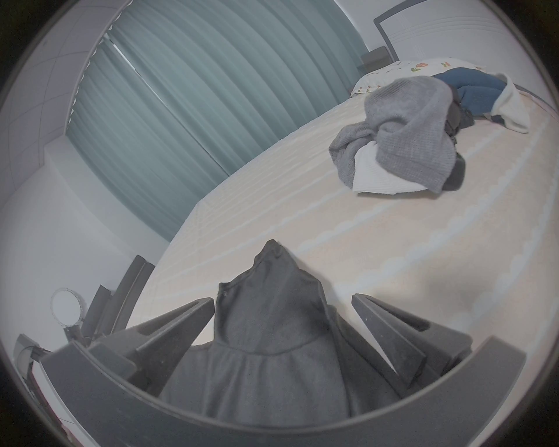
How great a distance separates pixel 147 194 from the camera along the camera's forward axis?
1.633m

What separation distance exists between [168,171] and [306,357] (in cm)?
201.2

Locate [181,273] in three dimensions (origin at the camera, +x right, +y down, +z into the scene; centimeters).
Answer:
(-32.9, 16.5, 44.2)

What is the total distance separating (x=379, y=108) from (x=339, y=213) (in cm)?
16.4

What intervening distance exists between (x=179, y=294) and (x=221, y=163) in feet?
4.476

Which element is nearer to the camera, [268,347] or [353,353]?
[353,353]

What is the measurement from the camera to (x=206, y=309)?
0.078 meters

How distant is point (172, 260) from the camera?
2.032 feet

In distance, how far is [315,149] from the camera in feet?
1.455

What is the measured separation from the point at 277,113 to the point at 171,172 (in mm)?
1329

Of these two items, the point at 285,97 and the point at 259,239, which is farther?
the point at 285,97

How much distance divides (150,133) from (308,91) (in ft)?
5.313

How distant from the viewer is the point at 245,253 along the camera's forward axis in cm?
28.7

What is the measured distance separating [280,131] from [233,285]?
4.405 ft

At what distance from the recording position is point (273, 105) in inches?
42.03

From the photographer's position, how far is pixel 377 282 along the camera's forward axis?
0.125 metres

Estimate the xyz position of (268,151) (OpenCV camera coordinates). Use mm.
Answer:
(-67, -469, 923)

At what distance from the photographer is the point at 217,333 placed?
17.1cm

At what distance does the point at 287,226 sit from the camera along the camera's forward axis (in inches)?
10.49

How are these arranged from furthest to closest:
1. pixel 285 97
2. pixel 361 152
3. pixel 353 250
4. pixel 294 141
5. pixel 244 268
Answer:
pixel 285 97 → pixel 294 141 → pixel 244 268 → pixel 361 152 → pixel 353 250

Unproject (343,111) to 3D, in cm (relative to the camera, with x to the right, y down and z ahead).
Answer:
(31.5, -54.6, 59.8)

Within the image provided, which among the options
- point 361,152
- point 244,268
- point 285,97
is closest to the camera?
point 361,152

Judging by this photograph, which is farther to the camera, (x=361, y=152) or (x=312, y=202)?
(x=312, y=202)
